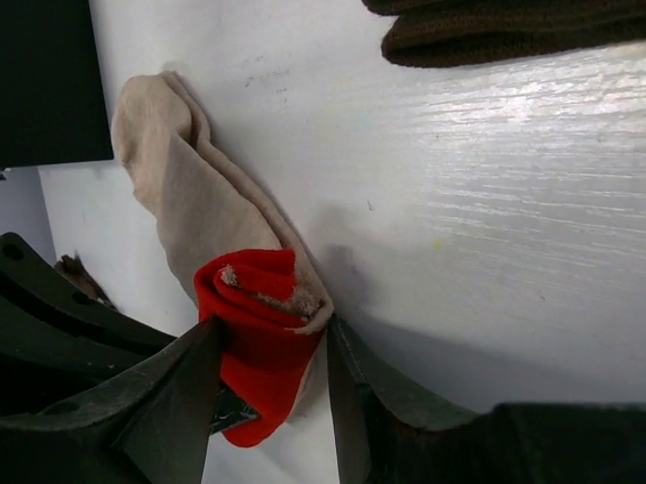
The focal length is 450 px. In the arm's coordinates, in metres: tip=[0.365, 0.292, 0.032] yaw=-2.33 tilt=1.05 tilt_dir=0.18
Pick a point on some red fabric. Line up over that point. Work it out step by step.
Red fabric: pixel (265, 359)
Going straight down, the gripper lands at: (317, 313)
Error right in the image ~ 0.008 m, after correcting for the viewing angle (in raw pixels, the point is left of the landing spot)
Error up in the image ~ -0.004 m
Image right, in the arm's axes = (cos(yaw), sin(yaw)) = (cos(-2.33), sin(-2.33)) = (-0.688, -0.725)
Image up, in the arm's axes = (-sin(yaw), cos(yaw)) = (0.725, -0.688)
Move = error right * image right + error up * image up = 0.008 * (-0.688, -0.725) + (-0.004) * (0.725, -0.688) = (-0.008, -0.003) m
Goal = tip + move = (0.365, 0.292) + (-0.008, -0.003) = (0.357, 0.289) m
Distance to move = sqrt((-0.008)**2 + (-0.003)**2) = 0.009 m
Already lined up (within 0.02 m)? 0.009 < 0.02, so yes
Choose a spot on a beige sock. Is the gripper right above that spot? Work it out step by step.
Beige sock: pixel (213, 211)
Going straight down, the gripper lands at: (317, 313)
Error right in the image ~ -0.043 m
Error up in the image ~ 0.032 m
Image right, in the arm's axes = (cos(yaw), sin(yaw)) = (cos(-2.33), sin(-2.33)) = (-0.688, -0.725)
Image up, in the arm's axes = (-sin(yaw), cos(yaw)) = (0.725, -0.688)
Move = error right * image right + error up * image up = -0.043 * (-0.688, -0.725) + 0.032 * (0.725, -0.688) = (0.053, 0.009) m
Goal = tip + move = (0.365, 0.292) + (0.053, 0.009) = (0.418, 0.301) m
Distance to move = sqrt(0.053**2 + 0.009**2) = 0.054 m
Lined up (within 0.02 m)? 0.054 >= 0.02, so no
